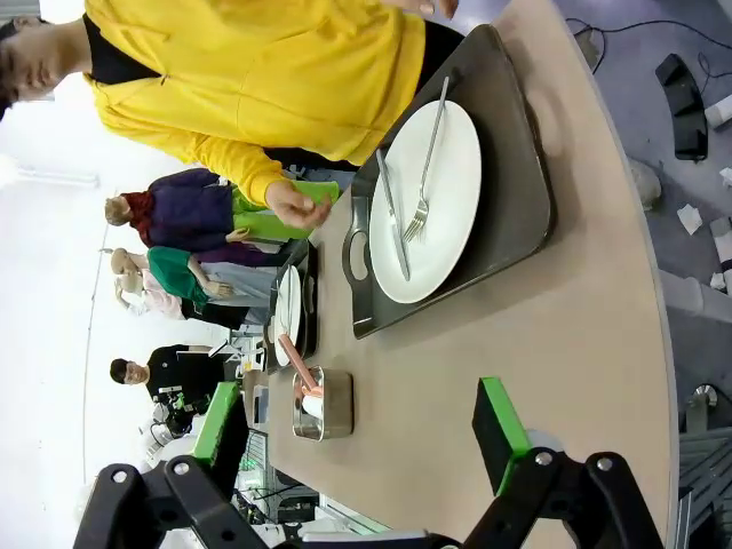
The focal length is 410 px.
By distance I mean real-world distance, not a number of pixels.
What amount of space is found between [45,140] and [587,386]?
17.612ft

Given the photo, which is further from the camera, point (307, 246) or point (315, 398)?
point (307, 246)

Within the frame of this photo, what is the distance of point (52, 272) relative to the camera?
3.905m

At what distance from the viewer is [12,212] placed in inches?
145.72

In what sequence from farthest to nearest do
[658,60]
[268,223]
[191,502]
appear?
[268,223]
[658,60]
[191,502]

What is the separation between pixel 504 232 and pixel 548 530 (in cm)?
27.6

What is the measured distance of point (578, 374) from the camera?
28.9 cm

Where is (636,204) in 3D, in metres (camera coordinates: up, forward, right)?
(0.057, 0.259, 0.200)

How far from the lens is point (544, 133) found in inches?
13.67

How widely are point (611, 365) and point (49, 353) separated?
514.8 cm

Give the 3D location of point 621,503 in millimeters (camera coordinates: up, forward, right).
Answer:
(-54, 77, 62)

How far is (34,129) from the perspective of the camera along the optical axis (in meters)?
3.349

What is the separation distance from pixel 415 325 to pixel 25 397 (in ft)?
16.319

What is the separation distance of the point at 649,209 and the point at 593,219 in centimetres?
98.5

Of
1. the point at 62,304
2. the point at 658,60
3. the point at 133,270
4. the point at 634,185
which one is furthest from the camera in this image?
the point at 62,304

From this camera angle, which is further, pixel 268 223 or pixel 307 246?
pixel 268 223

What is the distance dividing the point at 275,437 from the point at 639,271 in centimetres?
109.8

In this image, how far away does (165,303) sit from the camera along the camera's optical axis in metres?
2.698

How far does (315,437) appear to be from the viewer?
27.21 inches

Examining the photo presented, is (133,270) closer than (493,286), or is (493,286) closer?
(493,286)

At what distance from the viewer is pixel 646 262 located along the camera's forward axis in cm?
24.5

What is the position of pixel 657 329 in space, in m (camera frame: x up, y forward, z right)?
(-0.033, 0.231, 0.196)

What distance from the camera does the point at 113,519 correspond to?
0.072m
